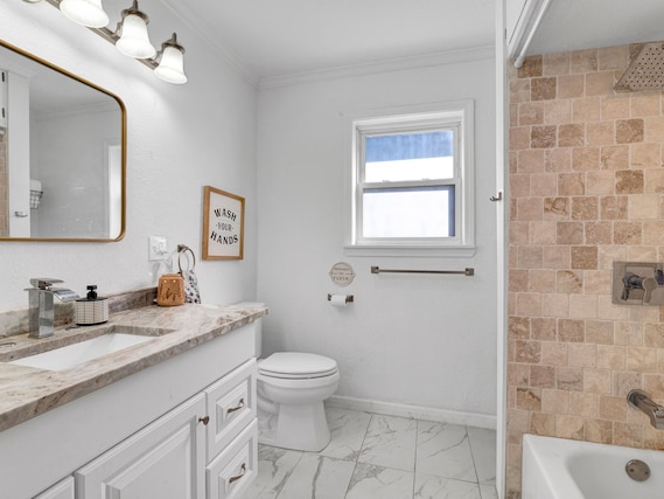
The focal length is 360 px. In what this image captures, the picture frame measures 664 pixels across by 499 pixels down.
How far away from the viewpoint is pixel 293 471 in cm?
184

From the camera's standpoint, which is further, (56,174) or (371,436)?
(371,436)

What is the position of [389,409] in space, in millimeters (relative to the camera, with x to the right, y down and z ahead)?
(386, 1087, 2476)

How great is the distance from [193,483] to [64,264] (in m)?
0.89

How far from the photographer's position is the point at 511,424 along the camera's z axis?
1.51 metres

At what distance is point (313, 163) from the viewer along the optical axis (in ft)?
8.56

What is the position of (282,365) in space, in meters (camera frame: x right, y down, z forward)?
(-0.29, 0.67, 2.10)

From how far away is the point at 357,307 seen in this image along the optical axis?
2538 mm

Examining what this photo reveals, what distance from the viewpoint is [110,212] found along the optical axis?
1.46 metres

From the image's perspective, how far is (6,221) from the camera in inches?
43.3

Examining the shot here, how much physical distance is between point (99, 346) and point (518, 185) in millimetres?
1672

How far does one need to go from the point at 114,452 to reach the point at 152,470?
0.16 meters

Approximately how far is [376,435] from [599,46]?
218 cm

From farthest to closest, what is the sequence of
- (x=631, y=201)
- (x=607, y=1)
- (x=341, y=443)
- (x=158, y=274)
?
(x=341, y=443), (x=158, y=274), (x=631, y=201), (x=607, y=1)

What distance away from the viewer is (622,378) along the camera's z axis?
1.41 m

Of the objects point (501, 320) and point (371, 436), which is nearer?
point (501, 320)

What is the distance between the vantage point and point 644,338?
139 cm

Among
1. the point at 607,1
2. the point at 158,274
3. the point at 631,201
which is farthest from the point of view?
the point at 158,274

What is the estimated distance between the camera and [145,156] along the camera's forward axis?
1648mm

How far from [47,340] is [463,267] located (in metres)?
2.14

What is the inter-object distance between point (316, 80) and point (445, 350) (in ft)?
6.77

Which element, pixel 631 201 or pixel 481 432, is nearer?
pixel 631 201

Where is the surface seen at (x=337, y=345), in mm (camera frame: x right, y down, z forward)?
(39, 679, 2572)
